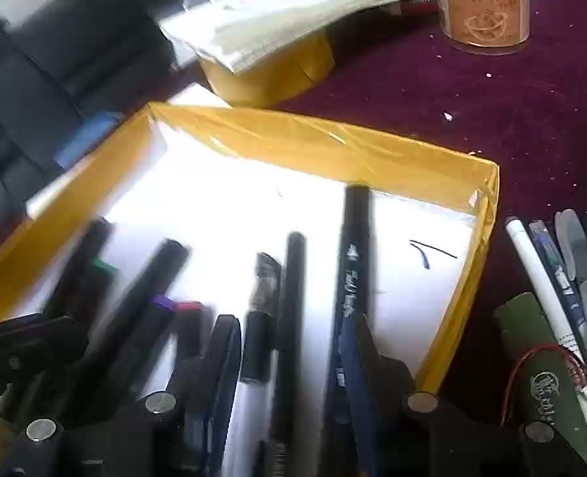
What's the distance from my viewpoint to the spot at pixel (558, 204)?
(a) 2.0 cm
(b) 4.1 cm
(c) 8.4 cm
(d) 17.2 cm
(d) 17.2 cm
Measure the spot at pixel (285, 240) to the yellow tape roll near (272, 76), straight line.
(a) 4.6 cm
(b) 2.6 cm
(c) 8.1 cm
(d) 14.4 cm
(d) 14.4 cm
depth check: the spot at pixel (245, 300) beyond the yellow tape roll near (272, 76)?
(a) Yes
(b) No
(b) No
